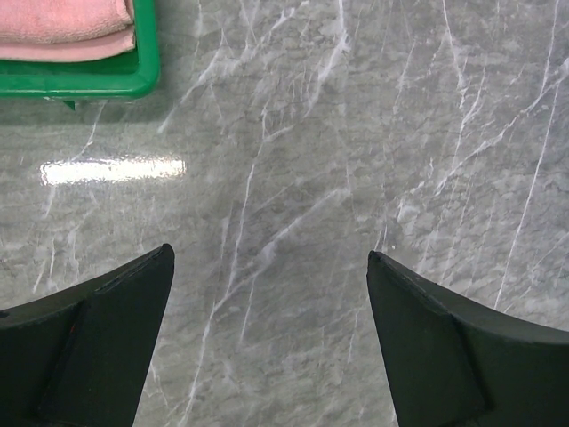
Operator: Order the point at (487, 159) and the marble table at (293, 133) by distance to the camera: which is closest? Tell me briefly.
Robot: The marble table at (293, 133) is in front.
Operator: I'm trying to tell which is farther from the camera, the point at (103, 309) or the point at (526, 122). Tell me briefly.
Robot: The farther one is the point at (526, 122).
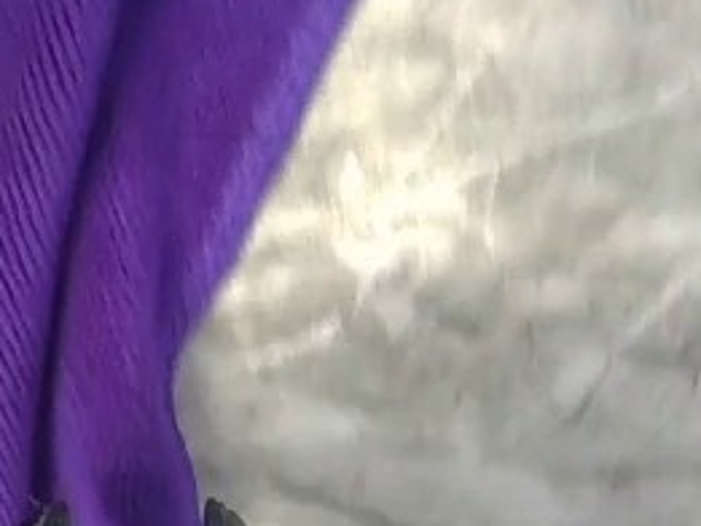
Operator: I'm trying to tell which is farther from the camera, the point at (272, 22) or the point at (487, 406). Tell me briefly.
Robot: The farther one is the point at (487, 406).
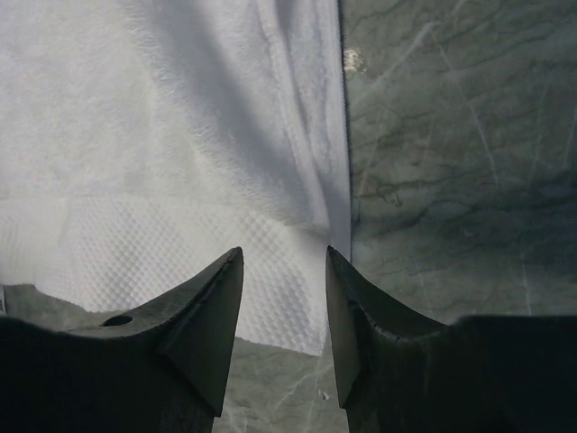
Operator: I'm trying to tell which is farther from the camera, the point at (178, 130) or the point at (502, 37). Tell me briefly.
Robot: The farther one is the point at (178, 130).
